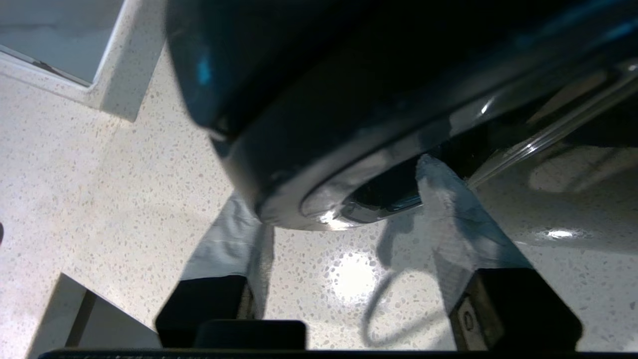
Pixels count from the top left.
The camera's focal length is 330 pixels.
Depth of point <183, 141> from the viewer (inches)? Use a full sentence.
In camera coordinates, point <183, 141> has a depth of 12.4 inches.

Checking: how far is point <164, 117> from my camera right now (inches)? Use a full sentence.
Relative to the camera, point <164, 117> sits at a depth of 12.8 inches.

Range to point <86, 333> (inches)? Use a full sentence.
The estimated depth of point <86, 333> from the camera is 13.4 inches.

